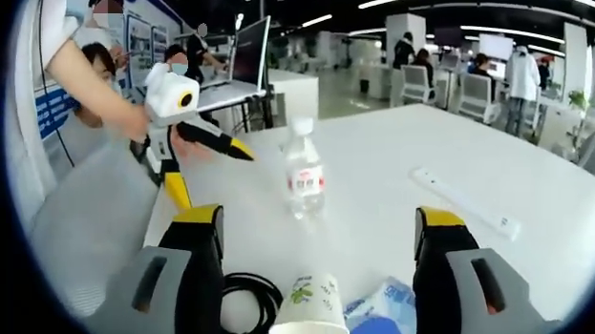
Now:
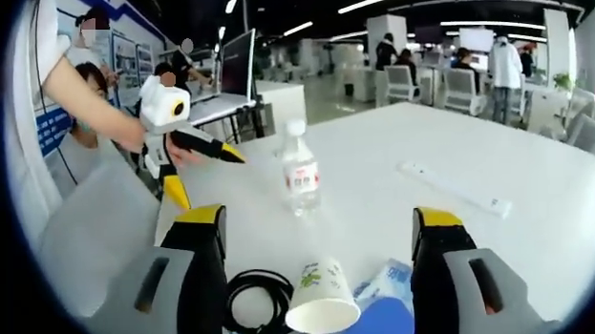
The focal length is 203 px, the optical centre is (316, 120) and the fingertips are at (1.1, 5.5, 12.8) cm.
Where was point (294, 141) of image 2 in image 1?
[300, 140]
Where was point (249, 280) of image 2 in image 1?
[238, 282]
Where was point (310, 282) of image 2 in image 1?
[301, 298]
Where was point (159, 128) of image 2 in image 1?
[163, 120]
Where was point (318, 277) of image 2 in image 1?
[310, 293]
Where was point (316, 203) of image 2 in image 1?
[319, 208]
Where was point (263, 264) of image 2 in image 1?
[255, 268]
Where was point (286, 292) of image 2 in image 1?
[273, 298]
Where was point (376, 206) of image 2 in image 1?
[382, 216]
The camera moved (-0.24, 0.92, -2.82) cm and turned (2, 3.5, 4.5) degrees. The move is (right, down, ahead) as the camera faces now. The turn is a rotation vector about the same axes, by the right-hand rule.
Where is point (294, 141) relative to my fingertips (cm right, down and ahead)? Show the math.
Match in image 1: (300, 140)
Lens distortion: small
Without the rotation = (300, 140) rotated by (-2, -3.5, -4.5) degrees = (289, 149)
Parallax in y = 149 - 141 = 8 px, too small to triangulate
Depth ≈ 30.4 cm
Right of the camera = (x - centre x) * depth / focal length = (294 - 316) * 30.4 / 203 = -3.3 cm
Down from the camera = (y - centre y) * depth / focal length = (141 - 120) * 30.4 / 203 = 3.1 cm
Offset = (right, down, depth) - fingertips = (-3.3, 3.1, 30.4) - (1.1, 5.5, 12.8) = (-4.4, -2.4, 17.6) cm
Would the fingertips close on that exact spot? no
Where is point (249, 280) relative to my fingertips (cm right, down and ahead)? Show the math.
Match in image 1: (238, 282)
Lens distortion: too large to triangulate
Depth ≈ 20.1 cm
Right of the camera ≈ -9.1 cm
Down from the camera ≈ 21.8 cm
Offset = (right, down, depth) - fingertips = (-9.1, 21.8, 20.1) - (1.1, 5.5, 12.8) = (-10.2, 16.3, 7.3) cm
Would the fingertips close on that exact spot? no
